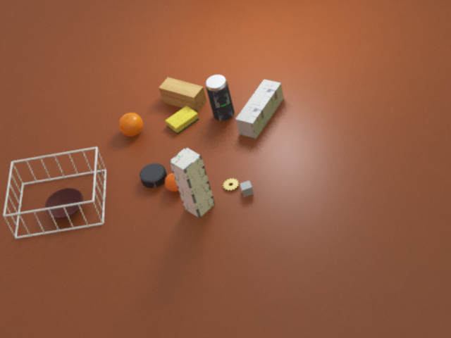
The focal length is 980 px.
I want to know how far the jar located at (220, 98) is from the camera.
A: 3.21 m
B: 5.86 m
A
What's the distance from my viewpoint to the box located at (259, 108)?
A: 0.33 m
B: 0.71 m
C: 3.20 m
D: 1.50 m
C
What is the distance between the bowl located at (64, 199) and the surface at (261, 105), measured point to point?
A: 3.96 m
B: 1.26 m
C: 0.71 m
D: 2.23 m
C
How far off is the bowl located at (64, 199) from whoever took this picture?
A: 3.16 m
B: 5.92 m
A
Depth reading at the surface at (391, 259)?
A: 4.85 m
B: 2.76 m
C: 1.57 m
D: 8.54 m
B
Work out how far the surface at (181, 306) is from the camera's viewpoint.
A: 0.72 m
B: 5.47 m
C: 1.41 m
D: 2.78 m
D
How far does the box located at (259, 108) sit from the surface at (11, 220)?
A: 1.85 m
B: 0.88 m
B
